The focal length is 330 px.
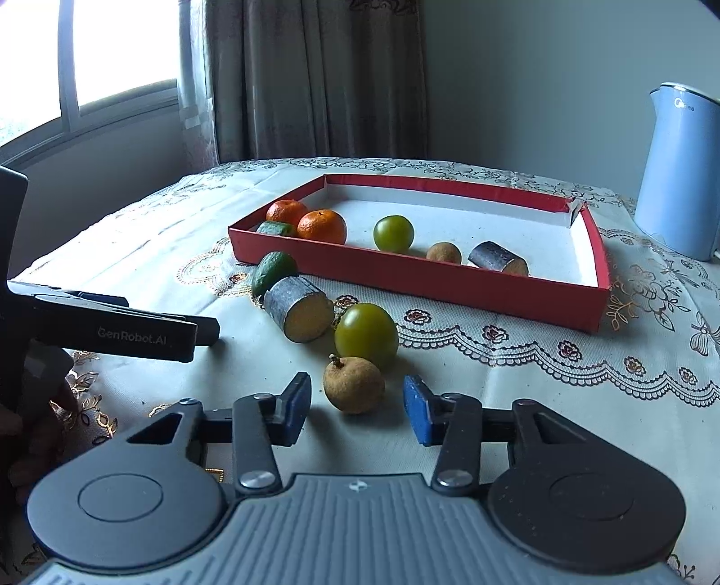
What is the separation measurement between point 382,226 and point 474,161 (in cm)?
108.5

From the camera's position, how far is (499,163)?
1082 mm

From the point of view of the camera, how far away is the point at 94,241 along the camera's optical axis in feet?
1.36

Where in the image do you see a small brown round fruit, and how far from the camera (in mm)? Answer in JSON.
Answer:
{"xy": [354, 384], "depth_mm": 150}

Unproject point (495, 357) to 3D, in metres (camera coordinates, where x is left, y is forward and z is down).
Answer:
(-0.082, 0.185, 0.034)

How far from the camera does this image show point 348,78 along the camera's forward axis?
0.90 metres

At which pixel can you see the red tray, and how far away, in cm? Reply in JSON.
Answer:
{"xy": [427, 279], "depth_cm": 22.4}

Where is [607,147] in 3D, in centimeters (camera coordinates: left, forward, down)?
(-78.9, 76.0, -48.0)

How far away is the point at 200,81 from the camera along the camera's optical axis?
692 millimetres

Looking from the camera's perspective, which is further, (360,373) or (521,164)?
(521,164)

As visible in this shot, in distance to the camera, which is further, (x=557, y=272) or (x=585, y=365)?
(x=557, y=272)

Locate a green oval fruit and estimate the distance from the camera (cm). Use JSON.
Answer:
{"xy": [272, 269], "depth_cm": 23.7}

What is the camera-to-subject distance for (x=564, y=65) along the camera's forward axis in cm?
72.5

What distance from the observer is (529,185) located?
484 millimetres

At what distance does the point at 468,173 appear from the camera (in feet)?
1.76

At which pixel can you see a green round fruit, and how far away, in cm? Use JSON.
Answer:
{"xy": [366, 335], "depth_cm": 17.2}

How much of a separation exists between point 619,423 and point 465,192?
29.5cm

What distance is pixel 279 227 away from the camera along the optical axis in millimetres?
282

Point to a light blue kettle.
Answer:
[679,170]

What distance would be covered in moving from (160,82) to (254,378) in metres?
1.03

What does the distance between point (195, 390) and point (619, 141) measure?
1.19m

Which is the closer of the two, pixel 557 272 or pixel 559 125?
pixel 557 272
